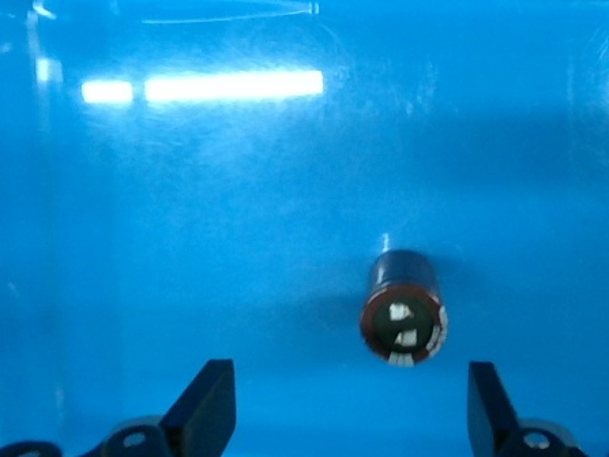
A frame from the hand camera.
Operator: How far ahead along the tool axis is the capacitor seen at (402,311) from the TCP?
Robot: 1.5 centimetres
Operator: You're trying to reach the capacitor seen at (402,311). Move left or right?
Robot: Right
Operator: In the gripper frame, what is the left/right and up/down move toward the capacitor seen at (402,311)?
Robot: Right: 1.7 centimetres, up: 2.5 centimetres
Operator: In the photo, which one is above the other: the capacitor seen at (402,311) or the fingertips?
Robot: The capacitor seen at (402,311)
